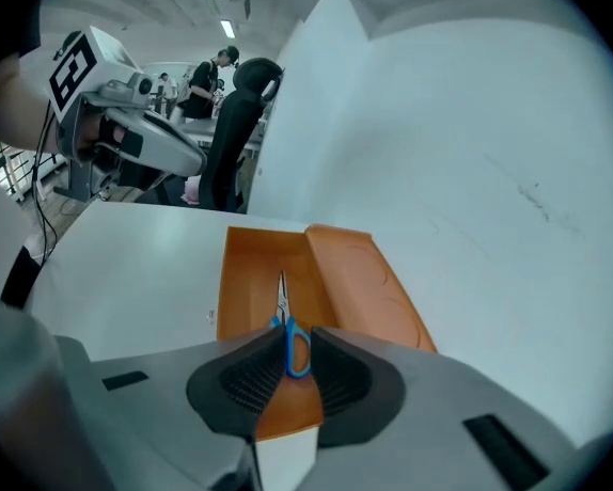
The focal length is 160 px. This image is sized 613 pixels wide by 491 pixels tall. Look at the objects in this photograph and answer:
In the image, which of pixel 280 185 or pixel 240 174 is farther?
pixel 240 174

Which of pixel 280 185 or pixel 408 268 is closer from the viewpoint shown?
pixel 408 268

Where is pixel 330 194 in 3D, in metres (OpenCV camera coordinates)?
(0.077, -0.161, 0.497)

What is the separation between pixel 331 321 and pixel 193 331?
0.176 metres

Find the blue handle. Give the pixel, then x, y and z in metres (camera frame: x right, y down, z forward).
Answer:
(297,346), at (-0.011, 0.134, 0.193)

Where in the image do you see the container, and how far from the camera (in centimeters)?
(255, 271), 25.4 centimeters

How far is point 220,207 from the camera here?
2.739ft

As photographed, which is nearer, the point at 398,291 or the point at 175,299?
the point at 175,299

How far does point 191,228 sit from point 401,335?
385mm

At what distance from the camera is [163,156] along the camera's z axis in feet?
0.293

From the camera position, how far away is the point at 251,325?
199 mm

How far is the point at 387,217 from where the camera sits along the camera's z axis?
30.0 cm

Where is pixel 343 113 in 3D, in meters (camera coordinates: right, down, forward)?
(0.131, -0.443, 0.451)

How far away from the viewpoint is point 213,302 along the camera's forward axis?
0.635 ft

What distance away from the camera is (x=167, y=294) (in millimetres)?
170

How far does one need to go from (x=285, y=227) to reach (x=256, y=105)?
0.680m

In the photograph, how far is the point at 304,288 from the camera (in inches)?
10.29

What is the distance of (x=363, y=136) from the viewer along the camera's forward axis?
0.365 metres

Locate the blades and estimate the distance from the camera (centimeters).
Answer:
(283, 289), 25.1 centimeters

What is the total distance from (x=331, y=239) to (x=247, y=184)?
0.925 metres
